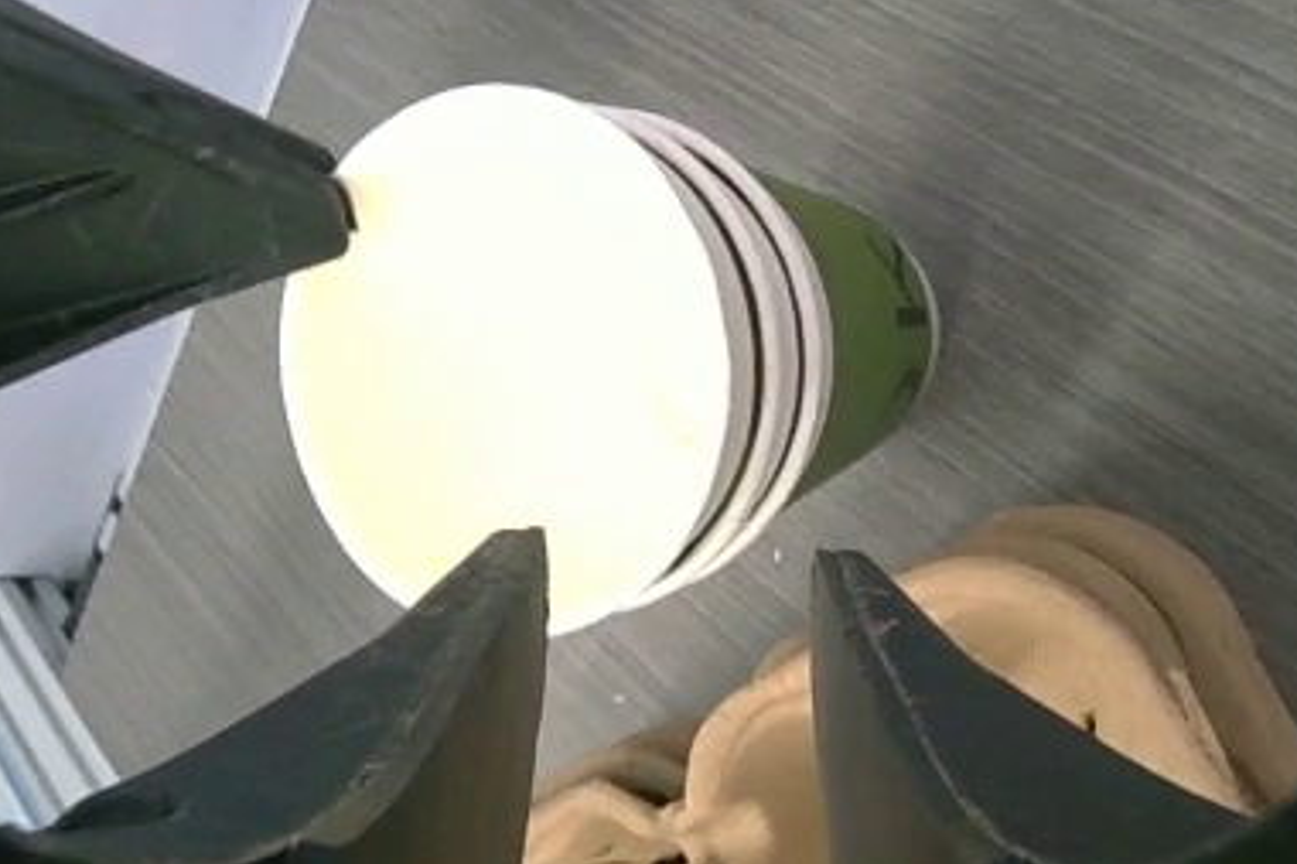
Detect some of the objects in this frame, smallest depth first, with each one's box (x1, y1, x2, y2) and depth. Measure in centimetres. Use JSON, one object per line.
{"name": "green paper cup", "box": [604, 109, 806, 601], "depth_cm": 20.9}
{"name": "green paper cup", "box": [280, 85, 761, 635], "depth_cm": 21.1}
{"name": "green paper cup", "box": [761, 178, 939, 499], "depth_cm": 27.9}

